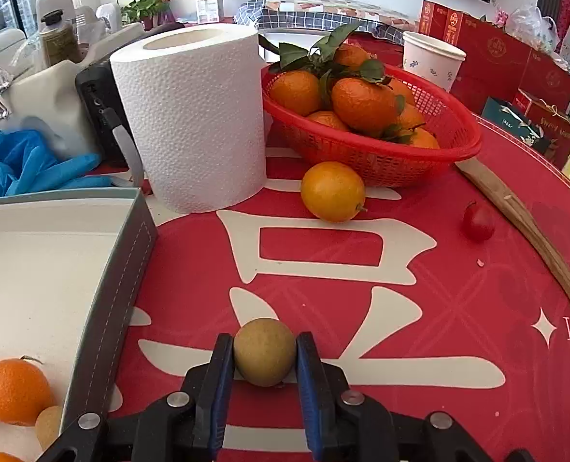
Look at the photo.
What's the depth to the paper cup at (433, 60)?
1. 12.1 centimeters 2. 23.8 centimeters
2

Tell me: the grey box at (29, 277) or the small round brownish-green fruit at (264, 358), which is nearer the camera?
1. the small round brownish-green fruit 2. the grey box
1

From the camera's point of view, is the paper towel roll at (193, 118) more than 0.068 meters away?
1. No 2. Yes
2

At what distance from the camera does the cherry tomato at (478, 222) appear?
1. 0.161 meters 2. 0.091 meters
1

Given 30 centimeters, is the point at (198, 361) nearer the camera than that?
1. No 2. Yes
2

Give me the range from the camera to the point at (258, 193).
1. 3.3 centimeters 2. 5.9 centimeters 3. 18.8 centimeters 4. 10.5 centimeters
3

